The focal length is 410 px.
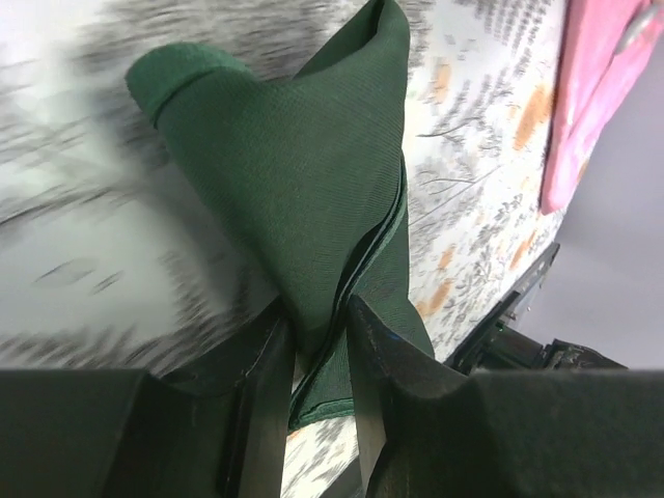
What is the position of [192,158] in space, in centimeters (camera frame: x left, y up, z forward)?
(2.3, 1.6, 7.0)

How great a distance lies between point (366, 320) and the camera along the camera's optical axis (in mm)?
112

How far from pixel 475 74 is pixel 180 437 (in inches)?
7.99

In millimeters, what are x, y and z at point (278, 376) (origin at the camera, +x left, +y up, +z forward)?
(11, -29, 97)

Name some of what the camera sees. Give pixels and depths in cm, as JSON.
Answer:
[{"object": "cloth", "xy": [302, 176], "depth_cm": 8.0}]

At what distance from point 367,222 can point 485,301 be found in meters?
0.366

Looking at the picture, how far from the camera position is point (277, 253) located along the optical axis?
0.088 metres

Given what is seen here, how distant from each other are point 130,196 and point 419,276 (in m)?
0.190

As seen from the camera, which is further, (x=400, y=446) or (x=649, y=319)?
(x=649, y=319)

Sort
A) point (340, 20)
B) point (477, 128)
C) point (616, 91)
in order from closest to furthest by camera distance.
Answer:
1. point (340, 20)
2. point (477, 128)
3. point (616, 91)

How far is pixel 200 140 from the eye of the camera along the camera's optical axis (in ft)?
0.219

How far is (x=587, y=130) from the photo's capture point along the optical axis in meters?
0.433

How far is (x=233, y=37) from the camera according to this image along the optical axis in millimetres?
92

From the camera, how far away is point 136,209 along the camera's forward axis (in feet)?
0.300

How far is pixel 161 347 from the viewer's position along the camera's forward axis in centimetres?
11.4

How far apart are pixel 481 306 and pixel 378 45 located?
0.397 meters

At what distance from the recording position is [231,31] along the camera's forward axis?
9.1 centimetres

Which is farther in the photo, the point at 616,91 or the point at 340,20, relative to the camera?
the point at 616,91
